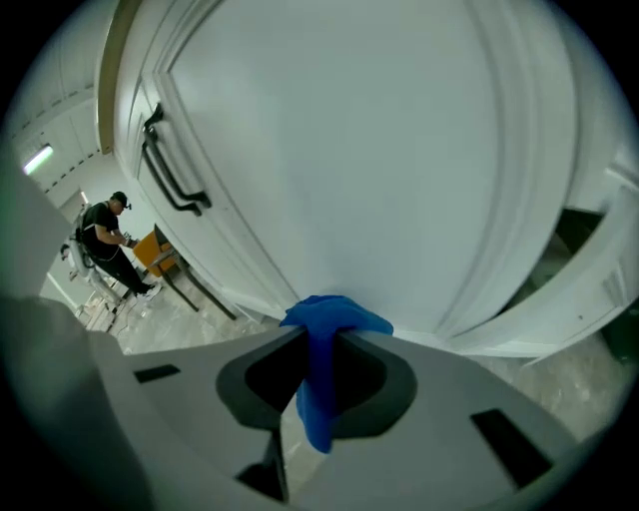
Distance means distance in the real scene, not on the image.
Checking: how far is the point at (416, 220) from the point at (212, 219)? Roughly is fine.
Answer: Roughly 20 cm.
how far away is the point at (273, 268) from the camera in this shot
Roughly is fine.
Answer: Roughly 18 cm.
What is the depth value of the point at (394, 295)? Roughly is fine.
Answer: Roughly 14 cm.
The point at (416, 220) vs the point at (381, 325): is the first one nearer the camera?
Answer: Yep.
